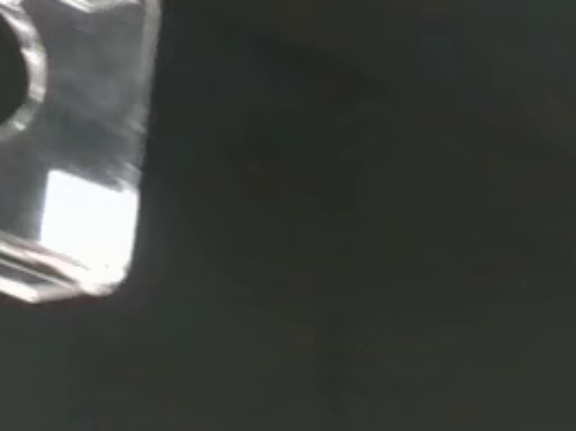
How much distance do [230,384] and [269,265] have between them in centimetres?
6.0

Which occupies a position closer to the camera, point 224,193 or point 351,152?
point 224,193

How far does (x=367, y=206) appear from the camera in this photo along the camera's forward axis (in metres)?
0.551

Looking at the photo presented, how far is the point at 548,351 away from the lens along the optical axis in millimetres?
555

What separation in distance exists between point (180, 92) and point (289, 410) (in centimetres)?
14.3

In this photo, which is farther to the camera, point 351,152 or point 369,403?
point 351,152

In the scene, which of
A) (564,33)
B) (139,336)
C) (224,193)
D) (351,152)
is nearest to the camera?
(139,336)

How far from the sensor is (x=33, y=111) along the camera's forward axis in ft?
0.737

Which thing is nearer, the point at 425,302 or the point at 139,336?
the point at 139,336

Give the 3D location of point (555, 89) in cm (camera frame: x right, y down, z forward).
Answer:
(13.0, -6.1, 66.6)

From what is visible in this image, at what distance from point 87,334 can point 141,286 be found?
32 mm

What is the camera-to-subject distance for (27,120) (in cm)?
22.3

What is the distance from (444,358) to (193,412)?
0.396 ft

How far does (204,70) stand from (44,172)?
1.093ft

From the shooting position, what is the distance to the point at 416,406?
1.644ft

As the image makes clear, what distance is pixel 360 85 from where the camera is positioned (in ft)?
1.945

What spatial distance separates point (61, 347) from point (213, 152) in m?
0.121

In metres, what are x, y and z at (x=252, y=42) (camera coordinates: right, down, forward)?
(-0.016, -0.075, 0.573)

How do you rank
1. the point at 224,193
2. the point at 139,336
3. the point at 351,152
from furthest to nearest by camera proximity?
the point at 351,152 → the point at 224,193 → the point at 139,336

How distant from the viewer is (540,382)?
0.542 meters

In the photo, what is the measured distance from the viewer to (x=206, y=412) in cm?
45.0

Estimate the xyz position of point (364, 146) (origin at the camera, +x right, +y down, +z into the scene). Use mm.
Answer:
(33, -30, 572)

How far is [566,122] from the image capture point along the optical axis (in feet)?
2.151
